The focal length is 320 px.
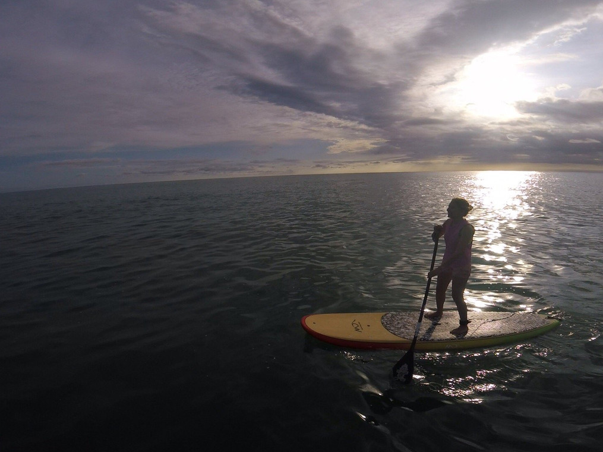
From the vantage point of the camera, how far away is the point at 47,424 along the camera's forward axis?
15.2 ft

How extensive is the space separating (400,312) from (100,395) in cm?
633

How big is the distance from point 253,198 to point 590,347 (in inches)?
1706

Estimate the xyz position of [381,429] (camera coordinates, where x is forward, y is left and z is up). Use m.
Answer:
(4.47, -1.13, -2.90)

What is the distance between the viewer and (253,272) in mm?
11180

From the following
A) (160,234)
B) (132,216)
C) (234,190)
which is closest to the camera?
(160,234)

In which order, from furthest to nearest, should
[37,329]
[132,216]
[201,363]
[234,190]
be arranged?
[234,190], [132,216], [37,329], [201,363]

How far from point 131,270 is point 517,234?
18913 millimetres

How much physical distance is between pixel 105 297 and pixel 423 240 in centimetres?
1376

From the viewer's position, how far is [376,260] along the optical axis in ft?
41.1

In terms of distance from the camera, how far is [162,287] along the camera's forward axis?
999 centimetres

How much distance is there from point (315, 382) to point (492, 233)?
16.2 metres

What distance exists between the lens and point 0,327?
7.70 meters

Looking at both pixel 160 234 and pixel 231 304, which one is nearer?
pixel 231 304

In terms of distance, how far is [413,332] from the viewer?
672 centimetres

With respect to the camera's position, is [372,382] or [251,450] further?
[372,382]

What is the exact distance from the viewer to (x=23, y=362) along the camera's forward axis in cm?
621

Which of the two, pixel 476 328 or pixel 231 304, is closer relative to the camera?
pixel 476 328

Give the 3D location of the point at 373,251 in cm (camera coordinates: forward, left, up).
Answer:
(1388, -315, -113)

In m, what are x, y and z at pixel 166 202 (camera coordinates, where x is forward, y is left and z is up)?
(44.19, 19.06, 3.22)

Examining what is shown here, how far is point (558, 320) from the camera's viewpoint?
7.30 metres

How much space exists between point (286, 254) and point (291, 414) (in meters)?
8.92

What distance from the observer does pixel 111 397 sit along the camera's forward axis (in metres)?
5.17
